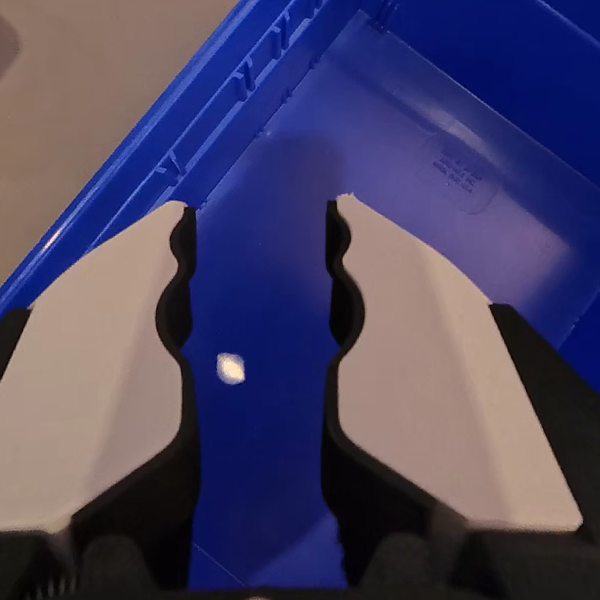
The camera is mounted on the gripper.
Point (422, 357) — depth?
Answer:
0.087 meters
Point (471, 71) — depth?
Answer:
0.273 meters
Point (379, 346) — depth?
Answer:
0.089 meters
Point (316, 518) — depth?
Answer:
0.288 meters
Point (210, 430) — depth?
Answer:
0.283 meters
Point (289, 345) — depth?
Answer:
0.285 meters
